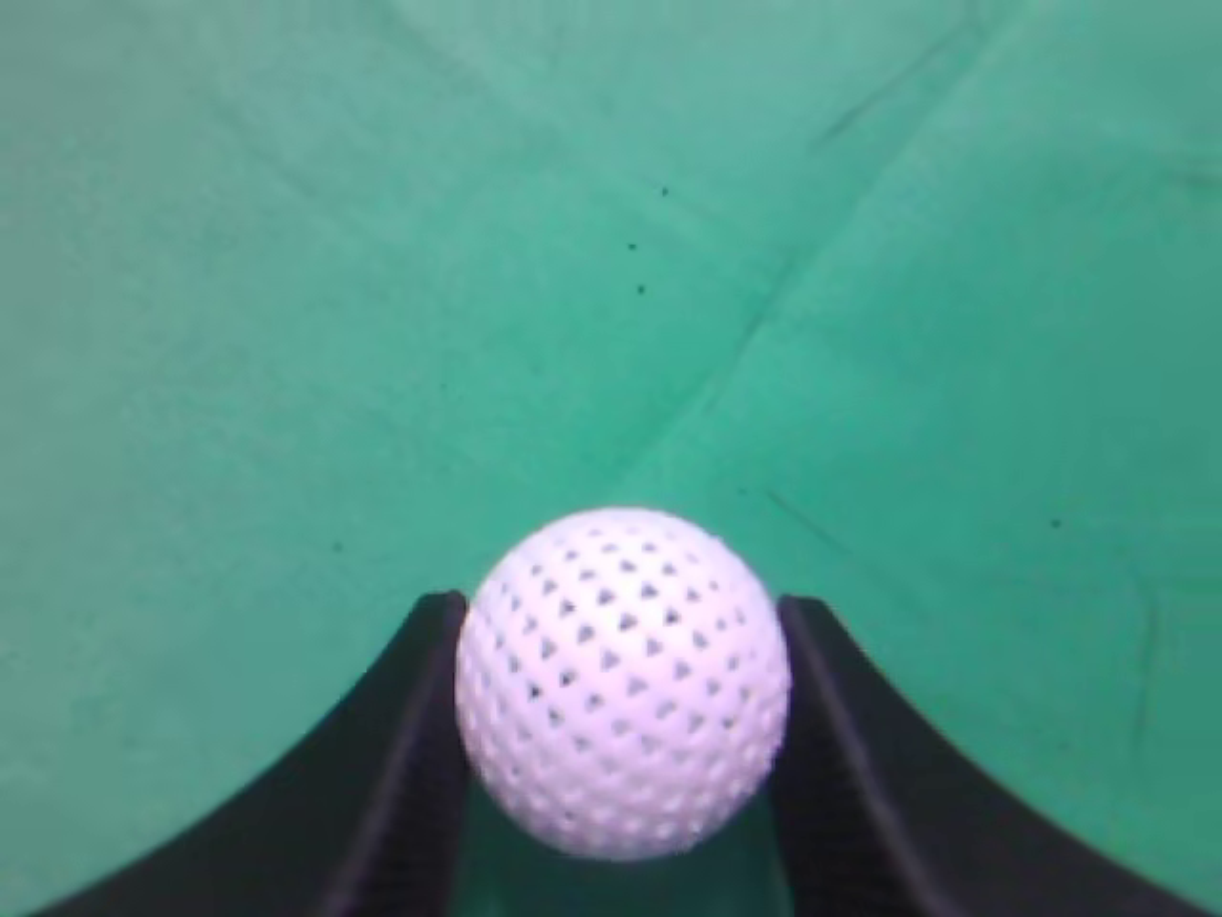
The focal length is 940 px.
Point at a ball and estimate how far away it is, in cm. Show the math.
Position in the image: (621, 686)
Edge pixels: (622, 509), (622, 860)
Span in the image = 860 − 509 = 351 px
Real span ≈ 3.6 cm
Distance = focal length × real span ÷ span in the image = 940 × 3.6 ÷ 351 = 9.6 cm
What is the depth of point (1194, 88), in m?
0.154
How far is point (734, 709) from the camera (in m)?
0.093
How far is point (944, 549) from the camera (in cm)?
14.9
